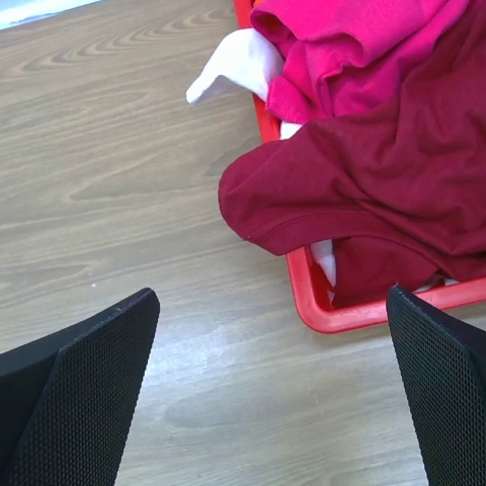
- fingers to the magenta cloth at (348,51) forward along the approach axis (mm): 155
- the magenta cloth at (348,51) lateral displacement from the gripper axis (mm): 45 right
